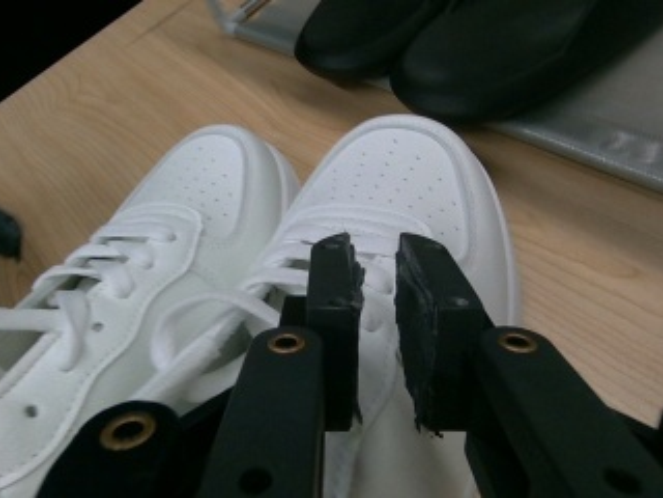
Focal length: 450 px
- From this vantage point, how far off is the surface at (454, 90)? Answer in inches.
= 9.1
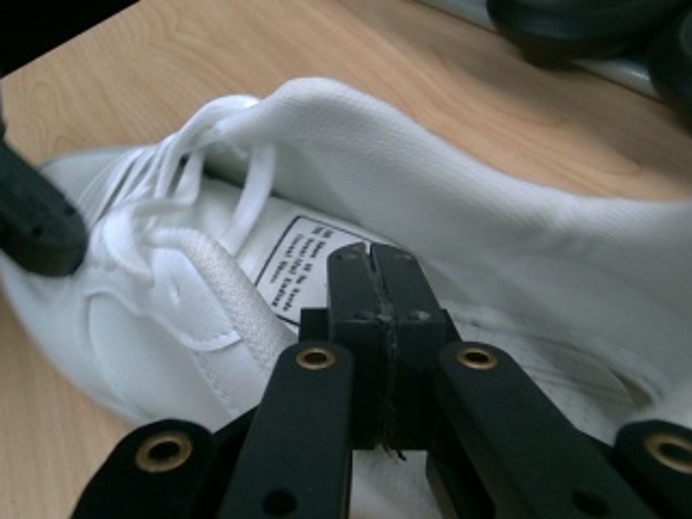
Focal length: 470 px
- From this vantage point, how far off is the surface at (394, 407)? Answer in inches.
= 3.1
